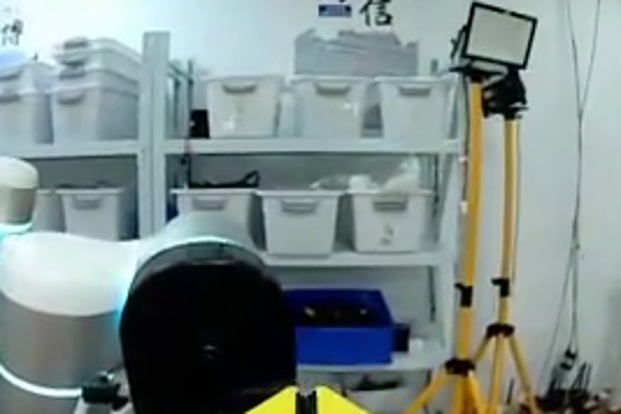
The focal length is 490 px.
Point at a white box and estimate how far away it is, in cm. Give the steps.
Position in the image: (296, 217)
Edges: (263, 222), (336, 222)
Size in pixels = 336 − 263 = 73 px
Actual size ≈ 25.2 cm
Distance = focal length × actual size / size in pixels = 490 × 25.2 / 73 = 169.2 cm
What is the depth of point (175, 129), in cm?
198.8
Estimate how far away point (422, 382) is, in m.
2.217
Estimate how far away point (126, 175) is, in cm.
221.6
